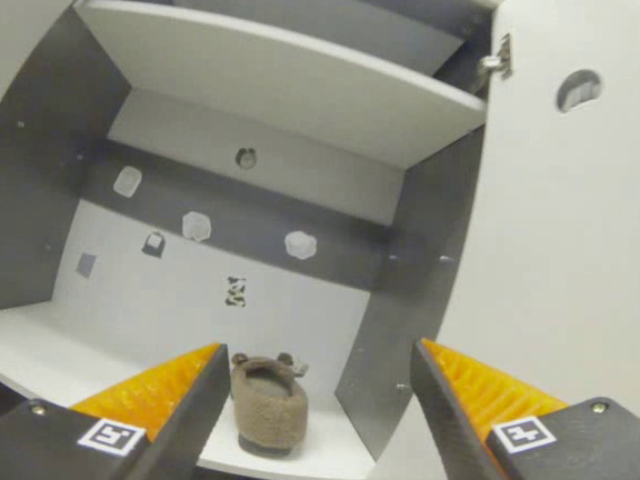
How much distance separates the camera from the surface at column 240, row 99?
0.456 m.
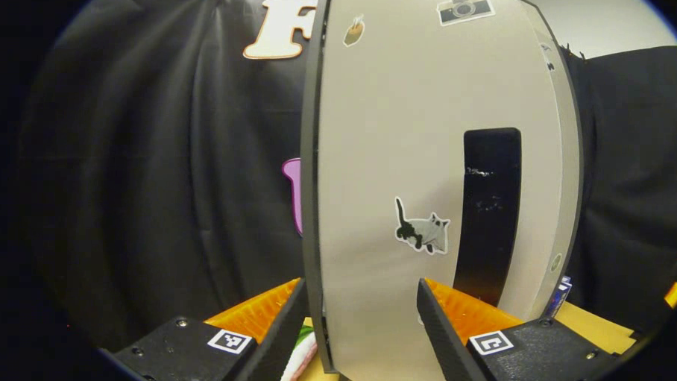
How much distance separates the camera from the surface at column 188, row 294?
0.494 m.
